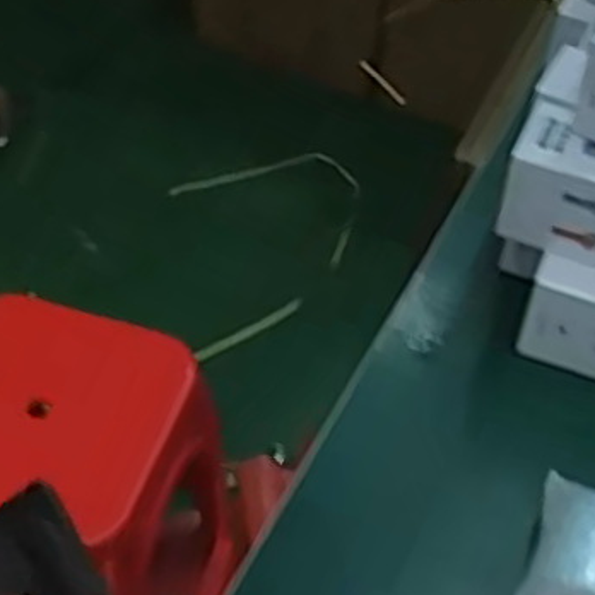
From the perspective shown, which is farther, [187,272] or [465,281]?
[187,272]

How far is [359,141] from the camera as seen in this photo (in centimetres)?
245.7

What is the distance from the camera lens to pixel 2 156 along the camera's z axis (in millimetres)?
1940

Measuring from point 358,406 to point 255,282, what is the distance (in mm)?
1074

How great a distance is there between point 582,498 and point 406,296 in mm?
253

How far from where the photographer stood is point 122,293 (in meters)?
1.823

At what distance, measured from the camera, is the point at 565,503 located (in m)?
0.588

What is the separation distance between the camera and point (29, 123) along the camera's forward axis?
196.5 cm

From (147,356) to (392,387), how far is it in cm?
41.7

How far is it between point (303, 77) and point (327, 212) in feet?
2.146

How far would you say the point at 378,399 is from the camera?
30.86 inches

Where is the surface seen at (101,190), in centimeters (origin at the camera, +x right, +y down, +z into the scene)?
(-37.2, -20.4, 192.9)

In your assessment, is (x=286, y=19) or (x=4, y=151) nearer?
(x=4, y=151)

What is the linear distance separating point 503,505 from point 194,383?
45.9 centimetres

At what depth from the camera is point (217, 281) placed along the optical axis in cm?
184.8

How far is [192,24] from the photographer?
2410 millimetres

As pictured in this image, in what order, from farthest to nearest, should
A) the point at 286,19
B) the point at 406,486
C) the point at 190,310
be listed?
the point at 286,19
the point at 190,310
the point at 406,486

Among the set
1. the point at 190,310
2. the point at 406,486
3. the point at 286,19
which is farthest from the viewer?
the point at 286,19

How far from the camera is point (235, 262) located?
187.0 centimetres

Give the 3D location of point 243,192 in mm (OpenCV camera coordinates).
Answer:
(-104, -204, 1963)

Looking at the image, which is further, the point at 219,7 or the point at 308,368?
the point at 219,7

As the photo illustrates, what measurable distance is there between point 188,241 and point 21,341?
2.511 ft

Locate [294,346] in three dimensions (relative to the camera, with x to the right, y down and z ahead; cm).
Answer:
(-0.5, 8.4, 183.0)
